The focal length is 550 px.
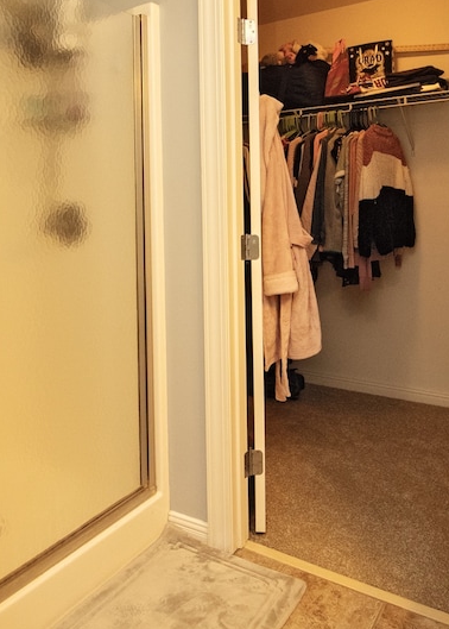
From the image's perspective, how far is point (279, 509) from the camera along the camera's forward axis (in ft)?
7.38

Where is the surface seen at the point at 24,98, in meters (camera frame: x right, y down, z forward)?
(-0.56, -0.60, 1.48)

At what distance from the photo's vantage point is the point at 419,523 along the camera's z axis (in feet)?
7.05

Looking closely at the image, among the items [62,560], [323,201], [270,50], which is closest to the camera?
[62,560]

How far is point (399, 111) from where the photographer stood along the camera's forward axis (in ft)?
10.6

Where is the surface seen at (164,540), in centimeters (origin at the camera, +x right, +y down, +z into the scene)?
(-22, 80, 202)

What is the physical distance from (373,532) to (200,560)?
662mm

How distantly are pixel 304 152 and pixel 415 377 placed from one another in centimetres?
154

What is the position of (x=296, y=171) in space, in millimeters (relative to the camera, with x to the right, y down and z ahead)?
(419, -838, 3174)

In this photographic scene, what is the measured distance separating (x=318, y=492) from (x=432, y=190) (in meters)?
1.90

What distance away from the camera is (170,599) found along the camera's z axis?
172 cm

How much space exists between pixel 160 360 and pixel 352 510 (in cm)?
98

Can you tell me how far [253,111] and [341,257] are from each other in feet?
4.72

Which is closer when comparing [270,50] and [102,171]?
[102,171]

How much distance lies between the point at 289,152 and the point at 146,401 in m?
1.84

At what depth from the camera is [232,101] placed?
1.77 meters

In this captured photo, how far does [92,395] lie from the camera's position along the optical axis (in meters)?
1.79

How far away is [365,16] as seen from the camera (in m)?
3.33

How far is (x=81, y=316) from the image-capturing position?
173 cm

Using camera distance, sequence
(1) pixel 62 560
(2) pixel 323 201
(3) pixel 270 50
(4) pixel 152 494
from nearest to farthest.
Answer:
(1) pixel 62 560, (4) pixel 152 494, (2) pixel 323 201, (3) pixel 270 50

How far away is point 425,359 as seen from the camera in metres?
3.41

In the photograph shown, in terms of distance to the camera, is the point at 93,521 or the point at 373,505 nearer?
the point at 93,521

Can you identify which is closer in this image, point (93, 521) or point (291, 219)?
point (93, 521)
